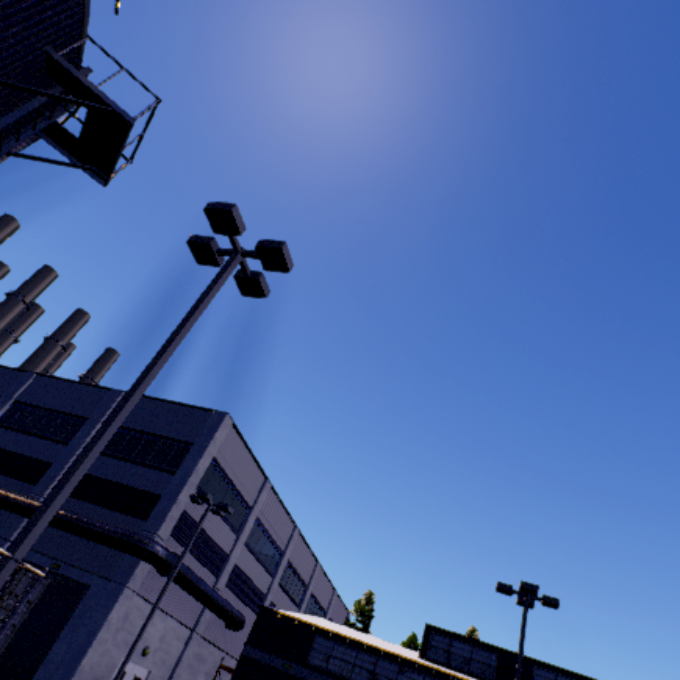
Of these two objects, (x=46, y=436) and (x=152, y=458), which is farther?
(x=46, y=436)

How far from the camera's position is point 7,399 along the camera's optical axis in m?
34.1

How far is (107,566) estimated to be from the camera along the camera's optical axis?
24.6 meters

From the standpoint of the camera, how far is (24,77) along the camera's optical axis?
33.6ft

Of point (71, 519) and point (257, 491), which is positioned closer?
point (71, 519)

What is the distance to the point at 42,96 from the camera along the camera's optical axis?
397 inches

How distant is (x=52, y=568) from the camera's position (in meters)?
25.0

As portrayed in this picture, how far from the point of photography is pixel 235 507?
32.3m

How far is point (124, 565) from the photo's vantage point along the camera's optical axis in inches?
955

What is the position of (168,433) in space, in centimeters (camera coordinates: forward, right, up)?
(2963, -1013, -557)

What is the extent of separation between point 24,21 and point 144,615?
25697 millimetres

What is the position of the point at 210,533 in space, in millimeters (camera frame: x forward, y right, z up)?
(29801, -7708, -11574)

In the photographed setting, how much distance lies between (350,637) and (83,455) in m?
26.4

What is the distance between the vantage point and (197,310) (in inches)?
389

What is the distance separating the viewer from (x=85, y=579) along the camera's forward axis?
80.0 feet

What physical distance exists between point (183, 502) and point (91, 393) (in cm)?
1158

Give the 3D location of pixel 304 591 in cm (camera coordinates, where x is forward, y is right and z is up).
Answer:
(4486, -322, -2270)

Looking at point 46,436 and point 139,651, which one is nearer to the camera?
point 139,651

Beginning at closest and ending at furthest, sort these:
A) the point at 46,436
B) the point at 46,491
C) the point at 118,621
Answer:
1. the point at 118,621
2. the point at 46,491
3. the point at 46,436

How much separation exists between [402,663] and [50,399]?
27340mm

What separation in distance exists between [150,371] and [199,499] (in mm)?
19176

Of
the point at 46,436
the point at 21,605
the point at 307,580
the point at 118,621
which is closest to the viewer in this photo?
the point at 21,605

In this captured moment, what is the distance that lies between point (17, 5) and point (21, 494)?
84.5ft
